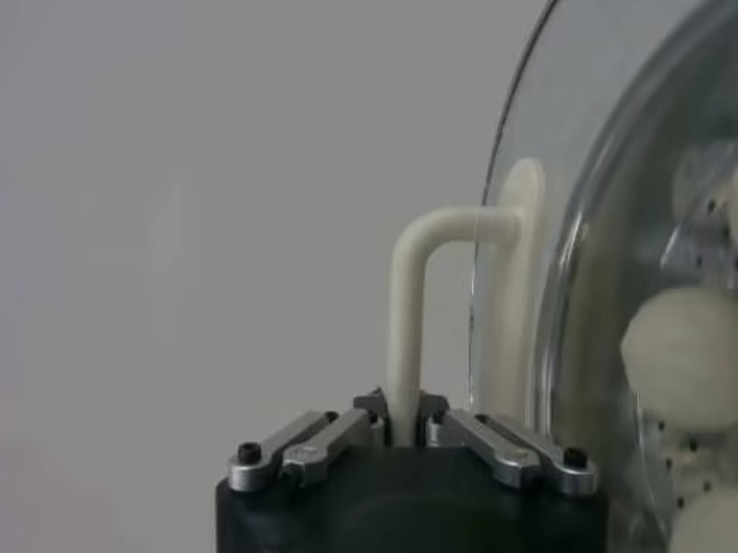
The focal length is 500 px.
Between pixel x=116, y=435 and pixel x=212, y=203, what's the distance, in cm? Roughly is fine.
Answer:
29 centimeters.
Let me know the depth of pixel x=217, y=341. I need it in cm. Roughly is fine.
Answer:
56 centimeters.
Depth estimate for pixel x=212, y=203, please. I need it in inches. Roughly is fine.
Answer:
21 inches.
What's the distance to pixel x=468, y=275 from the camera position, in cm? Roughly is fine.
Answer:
56 centimeters.
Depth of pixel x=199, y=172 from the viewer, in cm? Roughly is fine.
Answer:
52 centimeters.
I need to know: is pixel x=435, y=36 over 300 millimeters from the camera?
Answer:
Yep.
